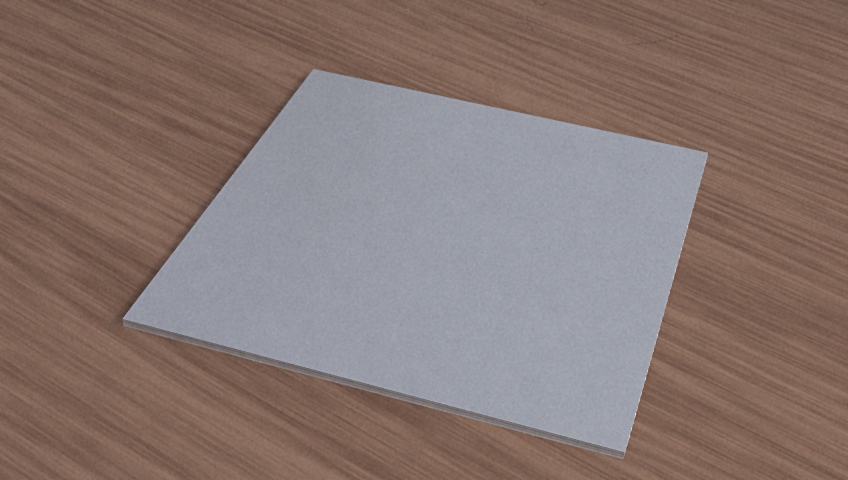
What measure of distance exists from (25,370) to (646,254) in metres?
0.13

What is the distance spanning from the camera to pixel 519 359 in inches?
10.27

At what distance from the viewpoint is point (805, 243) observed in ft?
0.97

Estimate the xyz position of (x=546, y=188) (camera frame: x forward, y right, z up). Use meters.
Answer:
(0.306, 0.028, 0.012)

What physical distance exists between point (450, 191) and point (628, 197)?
41mm

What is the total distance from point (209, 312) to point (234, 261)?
0.055 ft

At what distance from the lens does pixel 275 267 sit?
0.918ft

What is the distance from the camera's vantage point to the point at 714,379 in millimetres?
262

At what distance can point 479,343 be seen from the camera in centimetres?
26.4

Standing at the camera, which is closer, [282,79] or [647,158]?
[647,158]

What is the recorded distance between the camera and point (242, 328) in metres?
0.27

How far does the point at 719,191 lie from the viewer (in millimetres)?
311

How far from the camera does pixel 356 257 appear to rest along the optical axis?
11.16 inches

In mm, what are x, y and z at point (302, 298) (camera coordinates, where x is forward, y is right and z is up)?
(272, -25, -12)

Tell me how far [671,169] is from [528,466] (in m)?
0.10

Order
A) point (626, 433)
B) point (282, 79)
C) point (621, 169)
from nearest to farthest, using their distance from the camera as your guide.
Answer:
point (626, 433)
point (621, 169)
point (282, 79)

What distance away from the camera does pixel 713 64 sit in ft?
1.17

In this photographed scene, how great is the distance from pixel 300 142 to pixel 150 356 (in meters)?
0.08

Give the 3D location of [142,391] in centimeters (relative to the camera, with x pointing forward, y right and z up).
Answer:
(25.3, -5.4, -2.9)

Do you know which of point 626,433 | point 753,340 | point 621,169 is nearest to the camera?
point 626,433

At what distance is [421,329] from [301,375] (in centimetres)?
2.6

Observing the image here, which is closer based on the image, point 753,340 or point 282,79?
point 753,340

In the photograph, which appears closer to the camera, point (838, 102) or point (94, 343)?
point (94, 343)
